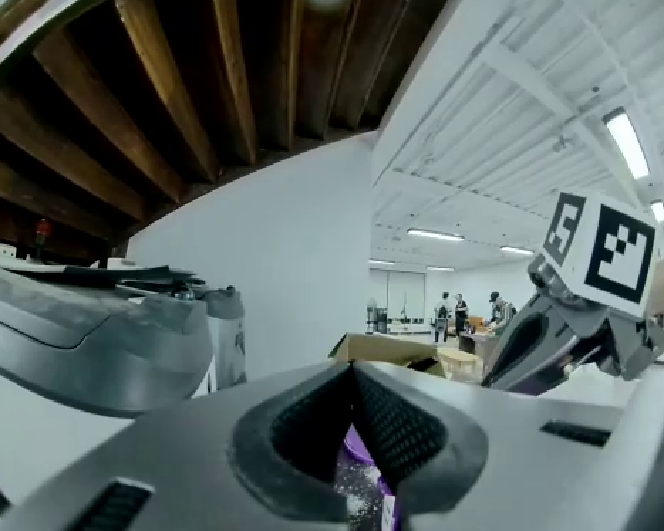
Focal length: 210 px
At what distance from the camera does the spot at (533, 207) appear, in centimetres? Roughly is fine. 253 cm
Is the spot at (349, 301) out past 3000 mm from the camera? No
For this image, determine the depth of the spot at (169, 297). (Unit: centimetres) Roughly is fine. 32 cm
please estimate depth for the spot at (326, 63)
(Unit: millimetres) 832 mm
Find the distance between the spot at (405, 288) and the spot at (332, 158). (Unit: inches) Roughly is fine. 173 in
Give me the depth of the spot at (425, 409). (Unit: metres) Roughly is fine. 0.06 m
